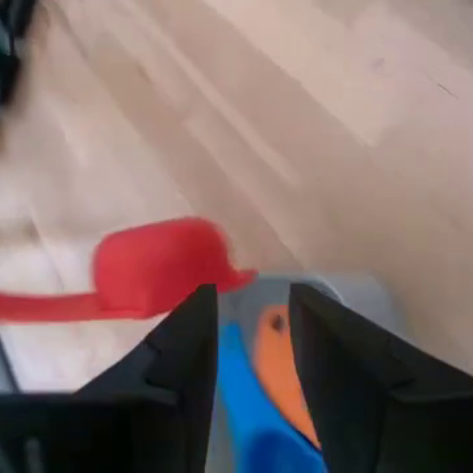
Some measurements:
depth to the red cup at <147, 267>	179 mm.
gripper lateral delta to the red cup at <147, 267>	38 mm left.
